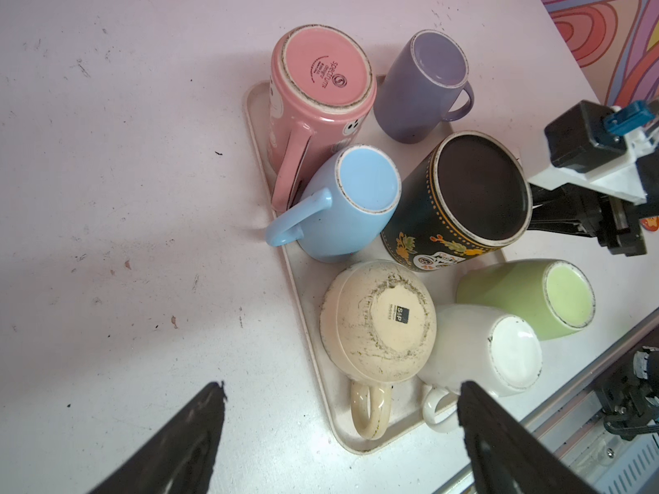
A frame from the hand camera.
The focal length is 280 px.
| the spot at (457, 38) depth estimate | 44.9 centimetres. |
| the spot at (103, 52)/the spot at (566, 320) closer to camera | The spot at (566, 320). |
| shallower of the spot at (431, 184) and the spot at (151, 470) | The spot at (151, 470). |
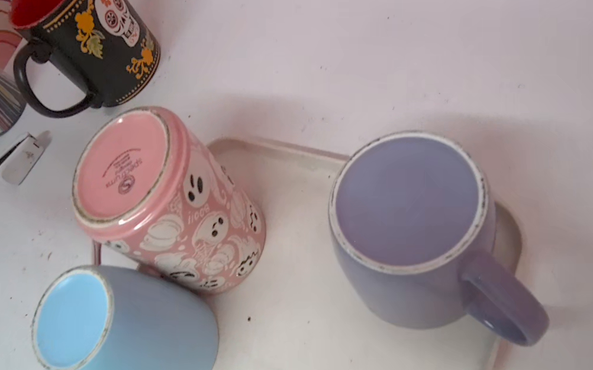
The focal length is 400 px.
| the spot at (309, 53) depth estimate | 39.6 centimetres. |
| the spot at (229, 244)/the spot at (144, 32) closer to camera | The spot at (229, 244). |
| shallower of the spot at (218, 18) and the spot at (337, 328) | The spot at (337, 328). |
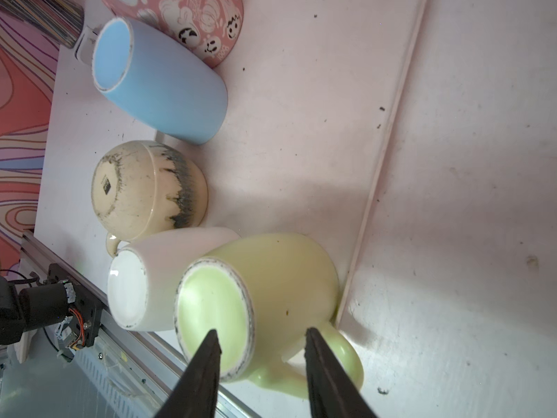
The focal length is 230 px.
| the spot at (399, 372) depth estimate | 17.3 centimetres. |
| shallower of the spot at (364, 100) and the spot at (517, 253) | The spot at (517, 253). |
